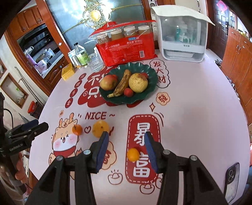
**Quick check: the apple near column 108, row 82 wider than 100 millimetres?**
no

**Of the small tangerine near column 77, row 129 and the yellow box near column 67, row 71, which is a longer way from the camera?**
the yellow box

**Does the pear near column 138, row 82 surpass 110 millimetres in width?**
no

